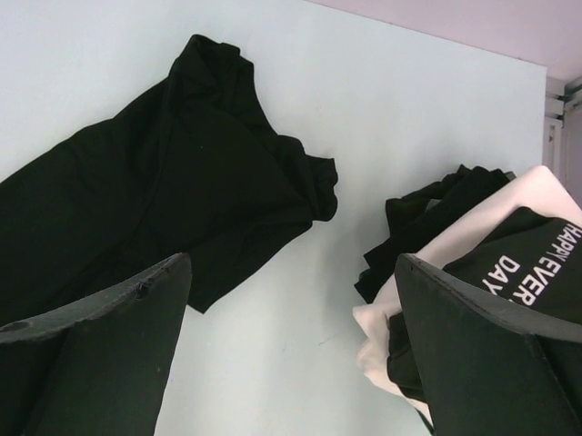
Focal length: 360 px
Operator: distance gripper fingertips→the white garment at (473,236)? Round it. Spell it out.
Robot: twenty-one centimetres
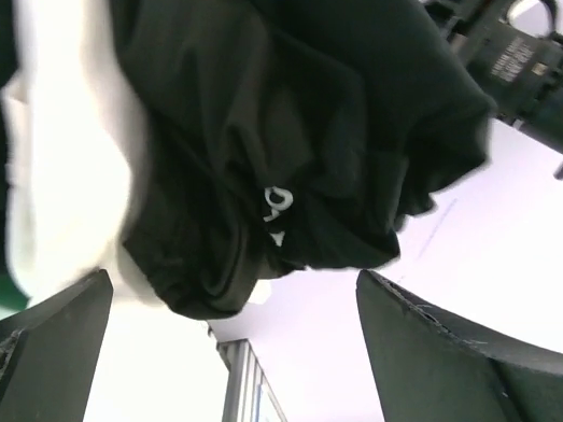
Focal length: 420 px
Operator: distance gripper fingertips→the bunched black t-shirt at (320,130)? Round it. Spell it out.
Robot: six centimetres
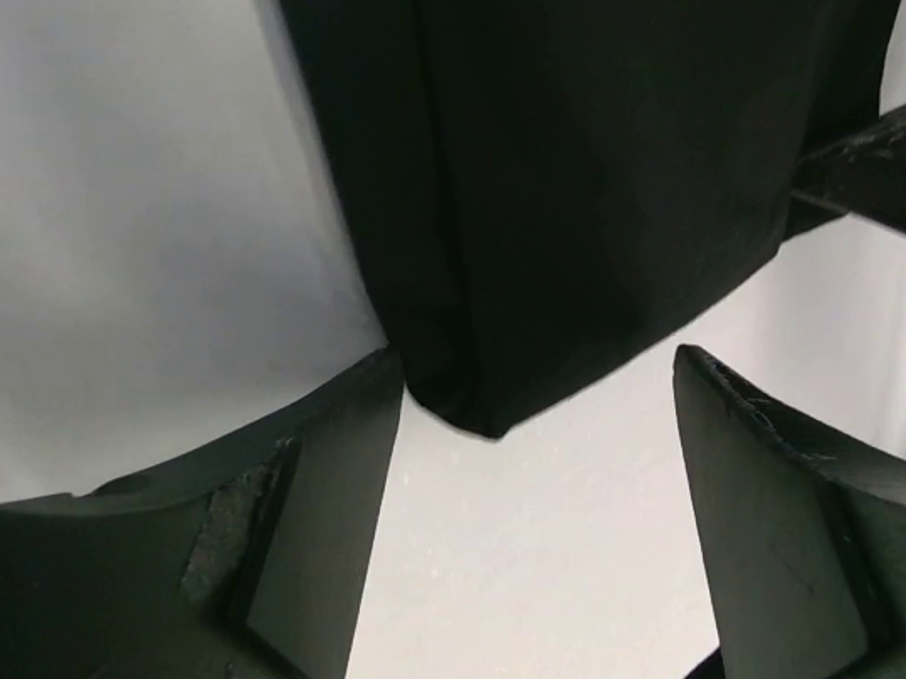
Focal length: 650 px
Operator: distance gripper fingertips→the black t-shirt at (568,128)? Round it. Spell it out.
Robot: five centimetres
